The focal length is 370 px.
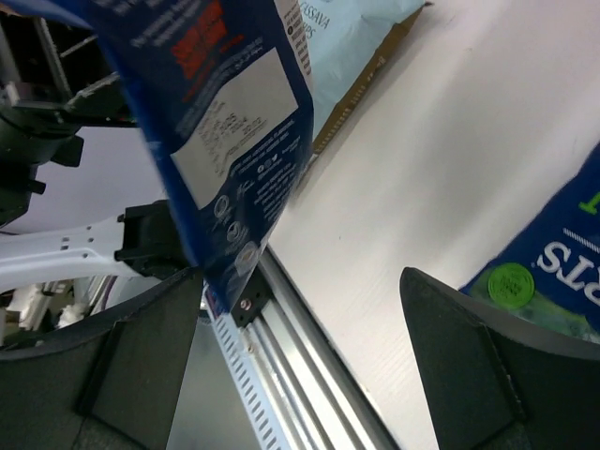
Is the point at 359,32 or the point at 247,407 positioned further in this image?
the point at 247,407

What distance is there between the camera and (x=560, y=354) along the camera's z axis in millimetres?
62

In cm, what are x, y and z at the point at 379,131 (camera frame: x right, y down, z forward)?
(8.1, -10.4, 39.3)

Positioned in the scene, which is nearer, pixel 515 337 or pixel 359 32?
pixel 515 337

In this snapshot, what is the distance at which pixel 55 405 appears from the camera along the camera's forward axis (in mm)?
63

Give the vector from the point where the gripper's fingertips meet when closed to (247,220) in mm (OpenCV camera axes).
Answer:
(-22, -23, 7)

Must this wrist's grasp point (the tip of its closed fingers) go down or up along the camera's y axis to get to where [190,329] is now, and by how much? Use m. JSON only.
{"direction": "down", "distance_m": 0.018}

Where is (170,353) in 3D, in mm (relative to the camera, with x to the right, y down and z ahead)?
(-42, 40, 116)

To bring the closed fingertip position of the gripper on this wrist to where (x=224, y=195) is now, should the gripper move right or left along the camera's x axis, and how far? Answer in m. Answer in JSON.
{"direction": "left", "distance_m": 0.028}

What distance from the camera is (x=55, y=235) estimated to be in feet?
1.336

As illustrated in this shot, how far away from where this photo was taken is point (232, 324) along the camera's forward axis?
1.596 ft

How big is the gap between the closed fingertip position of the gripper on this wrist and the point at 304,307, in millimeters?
273

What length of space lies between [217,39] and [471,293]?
9.35 inches

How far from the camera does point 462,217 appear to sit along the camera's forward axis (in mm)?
308

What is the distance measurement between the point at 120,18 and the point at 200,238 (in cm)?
7.3

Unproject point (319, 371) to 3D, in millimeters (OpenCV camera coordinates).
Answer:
(16, 147, 376)

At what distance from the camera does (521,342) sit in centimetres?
7.5

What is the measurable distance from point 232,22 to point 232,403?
443mm

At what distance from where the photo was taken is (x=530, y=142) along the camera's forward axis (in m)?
0.285

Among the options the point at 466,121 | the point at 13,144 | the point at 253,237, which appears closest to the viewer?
the point at 253,237

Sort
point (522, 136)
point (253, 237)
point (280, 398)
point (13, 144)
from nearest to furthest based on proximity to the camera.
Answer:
point (253, 237) → point (13, 144) → point (522, 136) → point (280, 398)

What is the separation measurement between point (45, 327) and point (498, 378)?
1526 millimetres

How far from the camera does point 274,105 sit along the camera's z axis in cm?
14.0

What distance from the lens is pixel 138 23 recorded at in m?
0.090

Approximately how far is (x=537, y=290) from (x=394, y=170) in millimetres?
179

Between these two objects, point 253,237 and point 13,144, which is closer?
point 253,237

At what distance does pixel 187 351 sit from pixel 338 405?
0.853 ft
